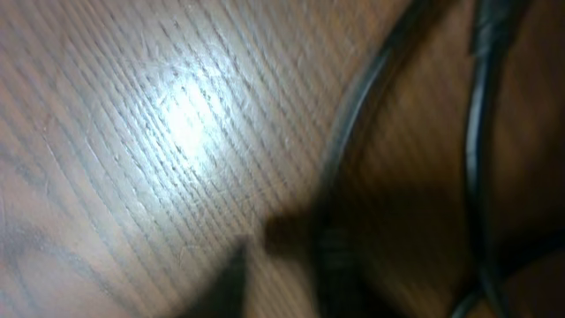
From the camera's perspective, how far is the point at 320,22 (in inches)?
3.08

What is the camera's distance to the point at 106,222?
0.389 feet

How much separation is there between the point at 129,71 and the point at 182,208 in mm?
51

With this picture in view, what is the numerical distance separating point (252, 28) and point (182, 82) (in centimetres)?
2.9

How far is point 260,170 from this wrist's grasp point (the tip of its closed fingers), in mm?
31

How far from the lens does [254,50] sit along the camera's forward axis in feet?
0.276

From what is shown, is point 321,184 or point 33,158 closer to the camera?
point 321,184

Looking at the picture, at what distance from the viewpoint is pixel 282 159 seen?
0.093m

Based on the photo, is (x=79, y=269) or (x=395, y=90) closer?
(x=395, y=90)

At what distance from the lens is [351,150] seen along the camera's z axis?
0.087 meters

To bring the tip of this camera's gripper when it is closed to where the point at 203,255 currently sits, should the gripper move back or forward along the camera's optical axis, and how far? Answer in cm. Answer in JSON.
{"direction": "forward", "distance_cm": 1.8}

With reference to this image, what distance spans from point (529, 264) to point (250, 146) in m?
0.093

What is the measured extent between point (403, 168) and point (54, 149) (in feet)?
0.425

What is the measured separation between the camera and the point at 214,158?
0.098m

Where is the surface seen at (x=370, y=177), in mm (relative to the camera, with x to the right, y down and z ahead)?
(28, 6, 89)

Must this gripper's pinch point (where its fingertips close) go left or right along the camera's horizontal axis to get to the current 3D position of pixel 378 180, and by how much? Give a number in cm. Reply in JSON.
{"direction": "right", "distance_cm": 3.1}

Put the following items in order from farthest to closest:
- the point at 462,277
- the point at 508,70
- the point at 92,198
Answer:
the point at 92,198, the point at 462,277, the point at 508,70

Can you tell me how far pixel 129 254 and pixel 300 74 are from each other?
104 mm

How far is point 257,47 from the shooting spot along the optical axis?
8.4 cm

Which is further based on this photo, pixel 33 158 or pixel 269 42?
pixel 33 158

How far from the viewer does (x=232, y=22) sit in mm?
83

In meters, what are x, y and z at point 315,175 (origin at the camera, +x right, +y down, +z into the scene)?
(0.011, 0.006, 0.093)

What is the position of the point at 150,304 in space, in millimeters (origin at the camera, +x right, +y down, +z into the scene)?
(-59, 67, 129)

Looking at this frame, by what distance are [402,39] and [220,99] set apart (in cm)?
5.5

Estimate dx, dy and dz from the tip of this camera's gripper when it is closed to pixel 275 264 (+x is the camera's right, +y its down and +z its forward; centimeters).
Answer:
(-0.1, 0.5, 1.2)

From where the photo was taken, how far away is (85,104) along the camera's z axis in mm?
103

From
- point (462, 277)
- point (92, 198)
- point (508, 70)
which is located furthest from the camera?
point (92, 198)
